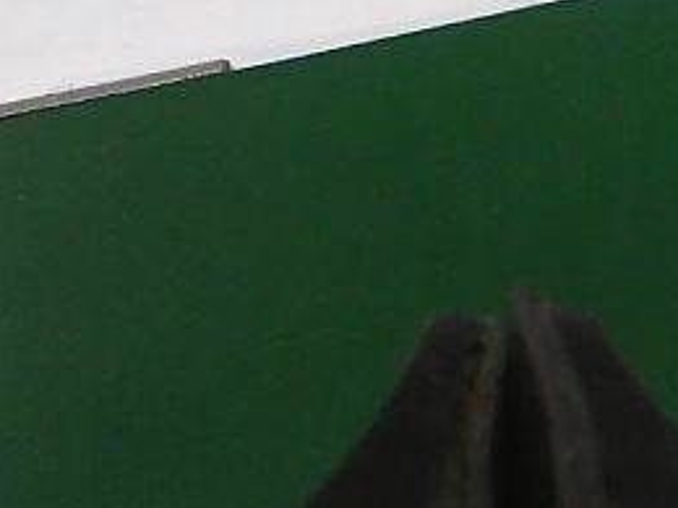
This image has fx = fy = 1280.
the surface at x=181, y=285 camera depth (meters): 0.35
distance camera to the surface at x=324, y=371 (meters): 0.33
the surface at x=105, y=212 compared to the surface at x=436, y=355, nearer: surface at x=436, y=355
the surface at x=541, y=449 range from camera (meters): 0.10
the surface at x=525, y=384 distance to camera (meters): 0.11
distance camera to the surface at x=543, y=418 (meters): 0.10
